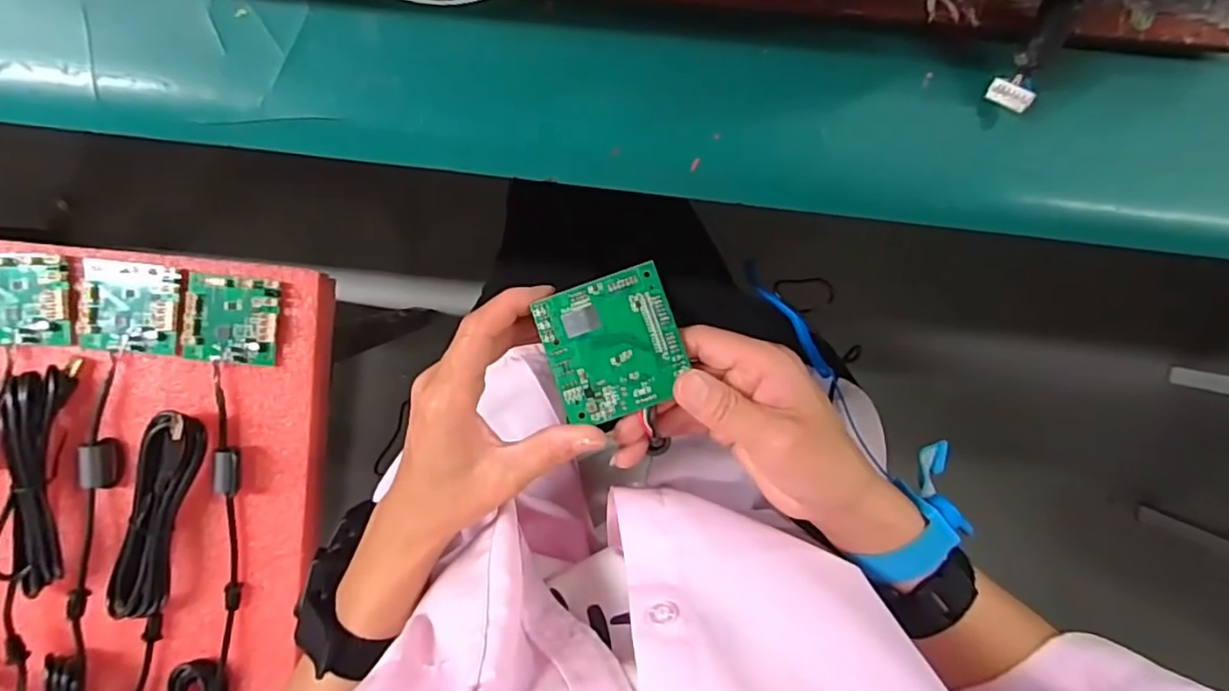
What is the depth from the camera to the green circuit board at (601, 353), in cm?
26.9
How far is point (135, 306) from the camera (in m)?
0.407
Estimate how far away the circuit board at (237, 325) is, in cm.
42.2
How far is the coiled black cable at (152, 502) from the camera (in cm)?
41.4
